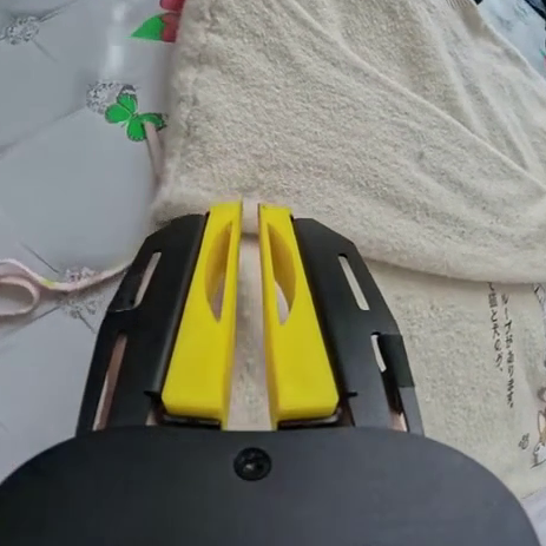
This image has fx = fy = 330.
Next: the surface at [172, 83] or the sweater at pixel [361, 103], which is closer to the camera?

The surface at [172, 83].

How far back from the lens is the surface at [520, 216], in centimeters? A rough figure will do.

27 centimeters.

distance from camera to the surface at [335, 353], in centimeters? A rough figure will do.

8 centimeters.

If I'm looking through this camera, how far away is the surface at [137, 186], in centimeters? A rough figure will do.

19 centimeters.

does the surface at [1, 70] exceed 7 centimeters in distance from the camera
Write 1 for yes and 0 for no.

1

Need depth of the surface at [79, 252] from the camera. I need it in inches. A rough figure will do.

7 inches.

